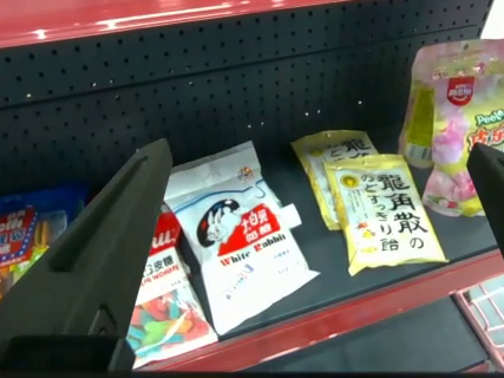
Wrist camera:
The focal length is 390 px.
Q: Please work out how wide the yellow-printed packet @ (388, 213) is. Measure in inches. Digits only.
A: 4.9
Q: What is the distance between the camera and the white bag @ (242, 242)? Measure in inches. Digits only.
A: 19.4
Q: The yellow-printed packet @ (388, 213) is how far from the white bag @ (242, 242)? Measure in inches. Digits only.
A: 8.2
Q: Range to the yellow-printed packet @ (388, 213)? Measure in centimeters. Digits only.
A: 54.4
